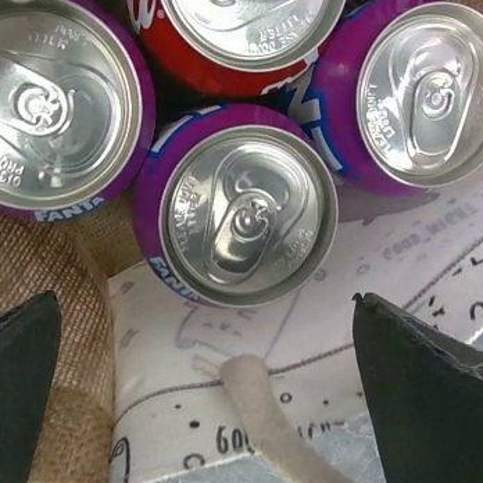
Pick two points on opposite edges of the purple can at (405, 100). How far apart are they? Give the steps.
Actual span: about 6.1 cm
Edges: (340, 177), (479, 14)
Apparent span = sqrt((479 - 340)^2 + (177 - 14)^2) = 214 px
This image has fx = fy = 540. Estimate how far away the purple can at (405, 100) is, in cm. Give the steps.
Distance = focal length * actual span / apparent span = 540 * 6.1 / 214 = 15.4 cm
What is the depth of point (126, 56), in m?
0.141
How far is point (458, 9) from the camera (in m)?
0.156
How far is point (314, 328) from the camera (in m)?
0.169
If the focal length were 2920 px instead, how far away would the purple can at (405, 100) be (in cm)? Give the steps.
Distance = focal length * actual span / apparent span = 2920 * 6.1 / 214 = 83.2 cm
